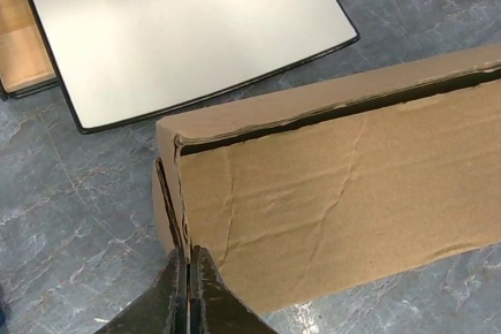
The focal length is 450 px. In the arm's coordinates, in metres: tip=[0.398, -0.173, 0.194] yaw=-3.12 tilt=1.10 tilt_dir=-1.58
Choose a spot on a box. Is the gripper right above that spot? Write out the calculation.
Box: pixel (373, 191)
Spot straight below the gripper: (180, 283)
Gap right in the image: about 0.063 m
Gap up in the image: about 0.023 m
Image right, in the arm's axes = (cos(yaw), sin(yaw)) = (cos(-3.12), sin(-3.12)) = (-1.000, -0.022)
Image up, in the arm's axes = (-sin(yaw), cos(yaw)) = (0.022, -1.000)
Move = gap right * image right + gap up * image up = 0.063 * (-1.000, -0.022) + 0.023 * (0.022, -1.000) = (-0.062, -0.024) m
New position = tip + move = (0.398, -0.173) + (-0.062, -0.024) = (0.336, -0.197) m
Distance to move = sqrt((-0.062)^2 + (-0.024)^2) = 0.066 m
Lined up (within 0.02 m)? 0.066 >= 0.02, so no
